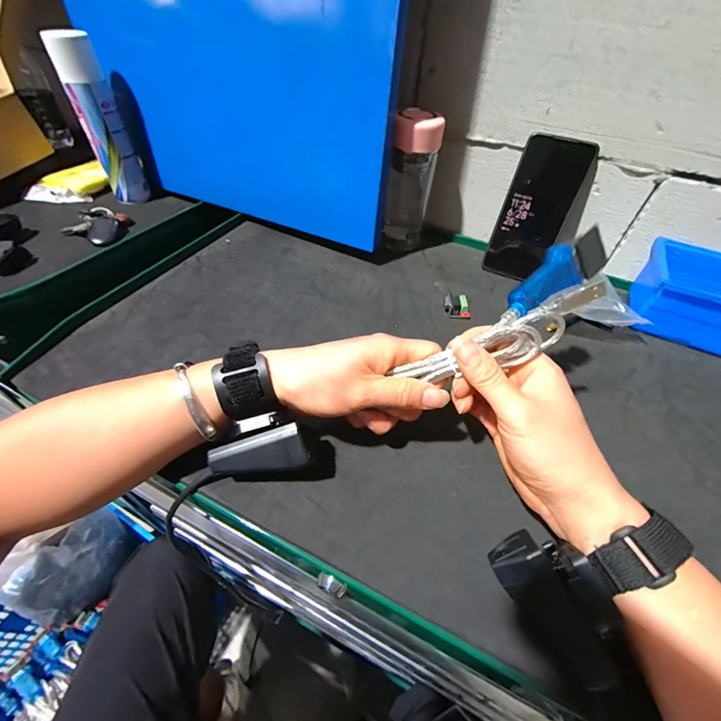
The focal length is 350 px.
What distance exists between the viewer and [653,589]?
0.175 meters

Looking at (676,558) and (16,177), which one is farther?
(16,177)

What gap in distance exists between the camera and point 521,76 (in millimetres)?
385

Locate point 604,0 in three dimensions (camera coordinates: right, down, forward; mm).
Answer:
(229, -338, 325)

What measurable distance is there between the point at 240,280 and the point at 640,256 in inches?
19.91

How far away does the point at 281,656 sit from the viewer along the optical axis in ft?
2.832

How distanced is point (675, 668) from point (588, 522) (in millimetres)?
66

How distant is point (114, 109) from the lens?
0.486 meters

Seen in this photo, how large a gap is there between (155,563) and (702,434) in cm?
68.5

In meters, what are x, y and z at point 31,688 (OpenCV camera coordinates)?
(-0.624, 0.621, 0.657)

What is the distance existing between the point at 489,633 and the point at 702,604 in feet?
0.353

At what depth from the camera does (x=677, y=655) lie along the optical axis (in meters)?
0.164

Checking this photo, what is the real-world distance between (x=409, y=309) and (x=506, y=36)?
0.996 feet

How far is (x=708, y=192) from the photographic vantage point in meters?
0.379

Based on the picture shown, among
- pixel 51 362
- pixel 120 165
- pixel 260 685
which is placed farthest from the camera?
pixel 260 685

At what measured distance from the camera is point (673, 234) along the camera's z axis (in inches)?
16.28

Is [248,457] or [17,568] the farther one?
[17,568]

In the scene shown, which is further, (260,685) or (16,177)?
(260,685)

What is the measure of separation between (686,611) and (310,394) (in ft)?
0.731

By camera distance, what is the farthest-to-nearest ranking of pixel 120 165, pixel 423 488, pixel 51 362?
pixel 120 165 → pixel 51 362 → pixel 423 488

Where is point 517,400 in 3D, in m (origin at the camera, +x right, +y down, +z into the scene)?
(0.095, 0.024, 0.209)

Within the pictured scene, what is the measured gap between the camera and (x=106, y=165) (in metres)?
0.519

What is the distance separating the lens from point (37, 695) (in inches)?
25.82
